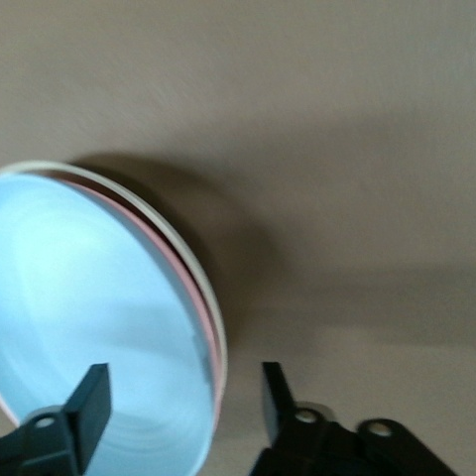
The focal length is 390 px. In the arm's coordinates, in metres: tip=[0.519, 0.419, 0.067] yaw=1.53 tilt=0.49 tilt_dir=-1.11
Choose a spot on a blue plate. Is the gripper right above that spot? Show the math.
Blue plate: pixel (61, 288)
Going straight down, the gripper lands at: (209, 347)
Offset right in the picture ≈ -0.107 m
Offset up in the picture ≈ 0.004 m
Picture right, in the arm's axes = (cos(yaw), sin(yaw)) = (cos(1.53), sin(1.53)) = (0.041, 0.999)
Picture up, in the arm's axes = (-sin(yaw), cos(yaw)) = (-0.999, 0.041)
Move = offset right × picture right + offset up × picture up = -0.107 × (0.041, 0.999) + 0.004 × (-0.999, 0.041) = (-0.008, -0.107) m
Goal = tip + move = (0.519, 0.419) + (-0.008, -0.107) = (0.511, 0.312) m
Distance to move = √((-0.008)² + (-0.107)²) = 0.107 m
Lined up (within 0.02 m)? 0.107 ≥ 0.02, so no
